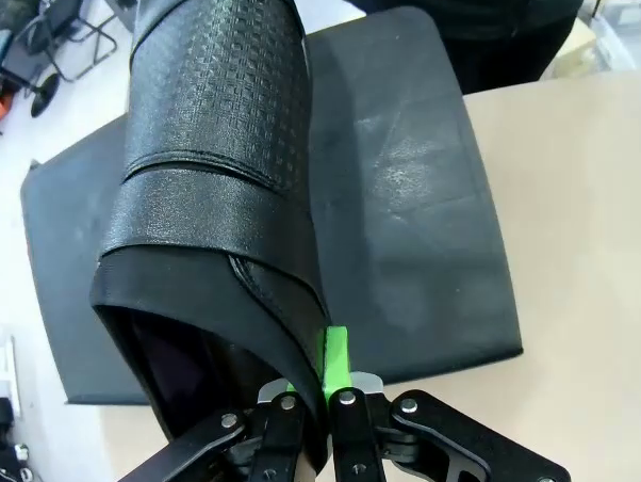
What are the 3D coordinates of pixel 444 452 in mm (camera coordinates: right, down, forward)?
(32, 55, 86)

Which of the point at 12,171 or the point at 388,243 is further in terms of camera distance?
the point at 12,171

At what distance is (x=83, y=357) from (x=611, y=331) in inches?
19.33

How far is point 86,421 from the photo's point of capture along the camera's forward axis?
1564mm

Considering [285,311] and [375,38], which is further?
[375,38]

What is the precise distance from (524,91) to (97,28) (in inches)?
121.48

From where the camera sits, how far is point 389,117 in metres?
0.243

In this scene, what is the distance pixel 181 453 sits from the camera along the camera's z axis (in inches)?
3.35

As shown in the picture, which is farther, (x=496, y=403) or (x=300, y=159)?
(x=496, y=403)

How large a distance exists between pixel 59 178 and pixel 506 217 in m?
0.422

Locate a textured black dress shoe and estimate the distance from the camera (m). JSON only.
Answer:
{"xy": [220, 185], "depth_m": 0.107}

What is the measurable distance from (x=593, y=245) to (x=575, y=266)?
0.026 m

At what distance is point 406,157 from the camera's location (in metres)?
0.242

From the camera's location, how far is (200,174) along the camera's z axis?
0.106 meters

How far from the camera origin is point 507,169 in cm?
31.1

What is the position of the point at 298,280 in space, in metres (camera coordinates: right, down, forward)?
(-0.007, 0.012, 0.117)

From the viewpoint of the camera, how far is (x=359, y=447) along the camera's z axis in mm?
84

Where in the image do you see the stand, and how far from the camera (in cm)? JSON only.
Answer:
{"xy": [422, 218], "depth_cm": 24.2}

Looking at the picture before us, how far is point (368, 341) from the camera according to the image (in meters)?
0.254
